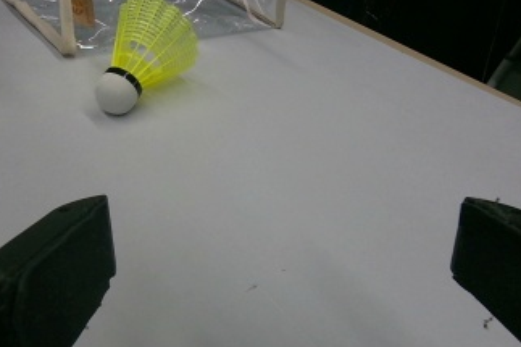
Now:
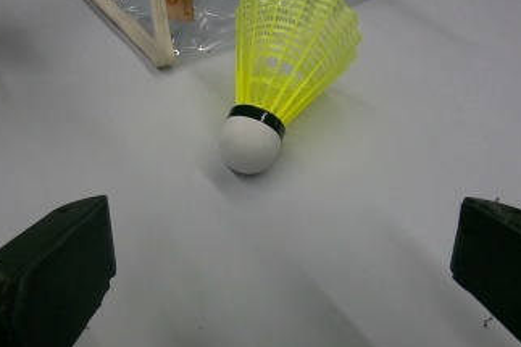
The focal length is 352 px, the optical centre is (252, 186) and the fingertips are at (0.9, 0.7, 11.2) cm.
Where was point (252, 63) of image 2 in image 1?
[121, 44]
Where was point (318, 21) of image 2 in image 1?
[164, 23]
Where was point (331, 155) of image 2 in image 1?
[177, 112]
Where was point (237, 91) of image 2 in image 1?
[112, 60]
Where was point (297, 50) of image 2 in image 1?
[150, 38]
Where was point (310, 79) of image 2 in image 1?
[159, 58]
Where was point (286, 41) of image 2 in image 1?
[143, 32]
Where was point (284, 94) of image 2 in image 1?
[140, 64]
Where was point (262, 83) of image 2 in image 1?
[126, 55]
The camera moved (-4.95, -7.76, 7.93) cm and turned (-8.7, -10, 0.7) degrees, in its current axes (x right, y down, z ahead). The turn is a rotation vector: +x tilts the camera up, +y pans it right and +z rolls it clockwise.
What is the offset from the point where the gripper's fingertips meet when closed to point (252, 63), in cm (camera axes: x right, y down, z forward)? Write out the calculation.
In image 1: (121, 44)
Lens distortion: small
Corrected for the turn = (121, 44) rotated by (8.7, 10, -0.7) degrees = (178, -12)
Parallax in y = -12 - 63 = -75 px
Pixels from centre = -12 - 186 = -198 px
Depth = (focal length * move down - pixels from centre * move ahead) / parallax = (352 * (-7.76) - (-198) * 7.93) / (-75) = (-2731.52 - (-1570.14)) / (-75) = -1161.38 / (-75) = 15.5 cm
Right of the camera = (x - centre x) * depth / focal length = (252 - 252) * 15.5 / 352 = 0.0 cm
Down from the camera = (y - centre y) * depth / focal length = (63 - 186) * 15.5 / 352 = -5.4 cm
Offset = (right, down, depth) - fingertips = (0.0, -5.4, 15.5) - (0.9, 0.7, 11.2) = (-0.9, -6.1, 4.3) cm
Would the fingertips close on that exact spot? no
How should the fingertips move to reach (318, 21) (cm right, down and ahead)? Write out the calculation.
In image 1: (164, 23)
Lens distortion: small
Corrected for the turn = (164, 23) rotated by (8.7, 10, -0.7) degrees = (220, -40)
Parallax in x = 220 - 318 = -98 px
Pixels from centre = 220 - 252 = -32 px
Depth = (focal length * move right - pixels from centre * move ahead) / parallax = (352 * (-4.95) - (-32) * 7.93) / (-98) = (-1742.4 - (-253.76)) / (-98) = -1488.64 / (-98) = 15.2 cm
Right of the camera = (x - centre x) * depth / focal length = (318 - 252) * 15.2 / 352 = 2.8 cm
Down from the camera = (y - centre y) * depth / focal length = (21 - 186) * 15.2 / 352 = -7.1 cm
Offset = (right, down, depth) - fingertips = (2.8, -7.1, 15.2) - (0.9, 0.7, 11.2) = (1.9, -7.8, 4.0) cm
Would the fingertips close on that exact spot? no
